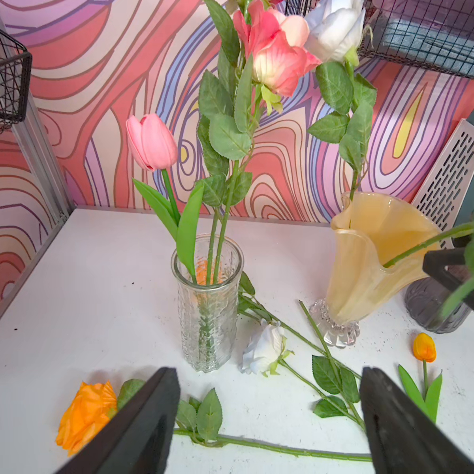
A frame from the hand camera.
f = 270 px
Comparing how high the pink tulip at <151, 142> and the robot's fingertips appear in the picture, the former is higher.
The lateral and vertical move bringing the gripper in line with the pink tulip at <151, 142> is 3.6 inches to the left and 2.1 inches up.
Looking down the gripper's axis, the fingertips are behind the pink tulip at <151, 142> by 6.2 inches.
